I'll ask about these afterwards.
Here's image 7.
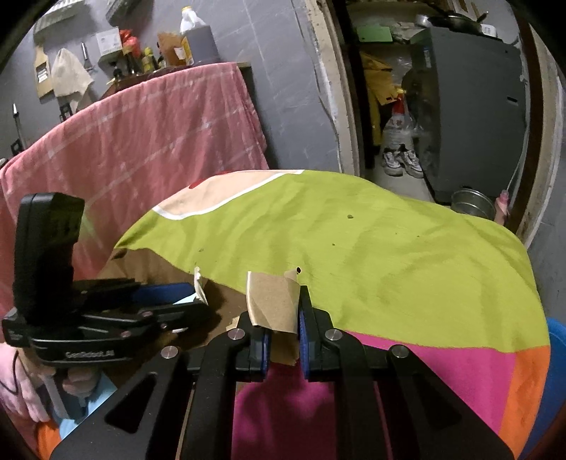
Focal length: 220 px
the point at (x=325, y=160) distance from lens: 62 cm
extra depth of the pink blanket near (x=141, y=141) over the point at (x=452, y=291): 18 cm
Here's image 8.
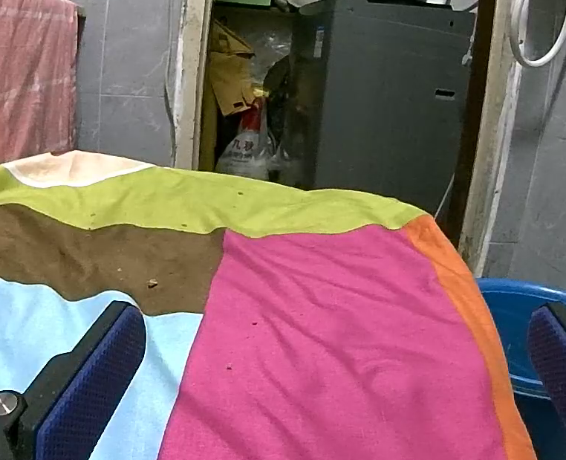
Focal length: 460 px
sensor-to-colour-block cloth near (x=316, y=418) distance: 20 cm
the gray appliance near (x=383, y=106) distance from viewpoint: 128 cm
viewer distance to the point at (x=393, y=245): 38 cm
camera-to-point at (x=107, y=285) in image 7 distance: 15 cm
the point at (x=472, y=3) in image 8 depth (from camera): 129 cm
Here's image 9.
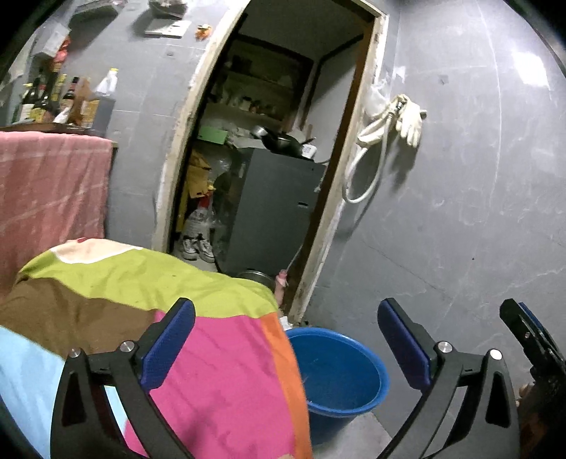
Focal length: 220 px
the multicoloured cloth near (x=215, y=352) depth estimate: 24 cm
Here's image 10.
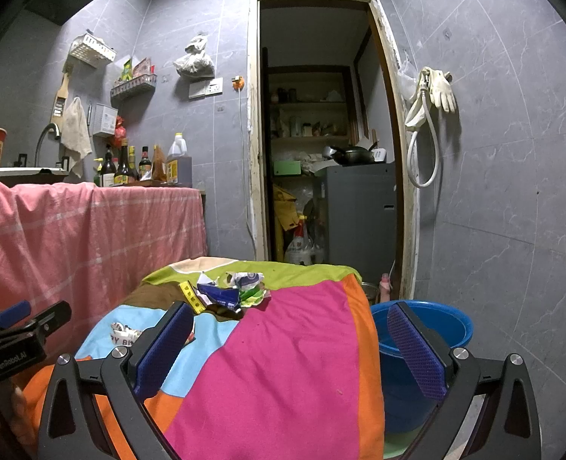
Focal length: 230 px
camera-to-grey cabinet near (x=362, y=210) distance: 132 cm
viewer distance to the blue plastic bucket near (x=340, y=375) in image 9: 47 cm
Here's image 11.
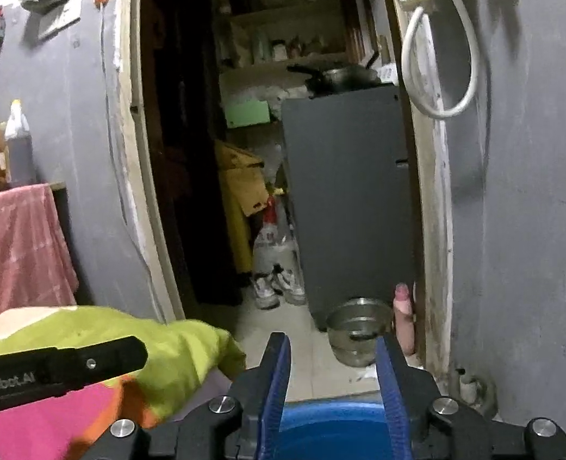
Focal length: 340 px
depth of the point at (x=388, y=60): 140 cm
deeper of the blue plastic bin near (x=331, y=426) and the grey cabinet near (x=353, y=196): The grey cabinet
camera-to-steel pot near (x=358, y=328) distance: 100 cm
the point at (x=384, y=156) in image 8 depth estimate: 133 cm
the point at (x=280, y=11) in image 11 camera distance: 173 cm
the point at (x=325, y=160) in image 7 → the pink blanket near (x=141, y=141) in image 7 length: 50 cm
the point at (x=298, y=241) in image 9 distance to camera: 138 cm
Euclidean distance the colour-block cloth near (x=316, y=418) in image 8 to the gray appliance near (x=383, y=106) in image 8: 120 cm
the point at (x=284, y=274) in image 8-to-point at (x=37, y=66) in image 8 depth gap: 24 cm
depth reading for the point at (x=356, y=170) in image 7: 62 cm
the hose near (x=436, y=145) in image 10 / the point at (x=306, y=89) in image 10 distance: 173 cm
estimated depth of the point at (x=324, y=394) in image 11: 88 cm
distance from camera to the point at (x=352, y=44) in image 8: 119 cm
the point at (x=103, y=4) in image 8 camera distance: 76 cm
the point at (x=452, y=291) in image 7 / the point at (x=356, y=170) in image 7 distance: 59 cm
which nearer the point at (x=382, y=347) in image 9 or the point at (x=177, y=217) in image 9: The point at (x=382, y=347) in image 9
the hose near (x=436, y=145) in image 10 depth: 77 cm
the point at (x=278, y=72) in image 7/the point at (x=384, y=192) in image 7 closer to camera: The point at (x=384, y=192) in image 7
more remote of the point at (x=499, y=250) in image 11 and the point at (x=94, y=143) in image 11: The point at (x=94, y=143) in image 11
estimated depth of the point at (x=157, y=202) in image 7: 34 cm
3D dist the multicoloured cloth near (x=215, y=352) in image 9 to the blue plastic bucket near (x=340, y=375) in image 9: 39 cm
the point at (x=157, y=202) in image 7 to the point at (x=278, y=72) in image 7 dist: 46 cm
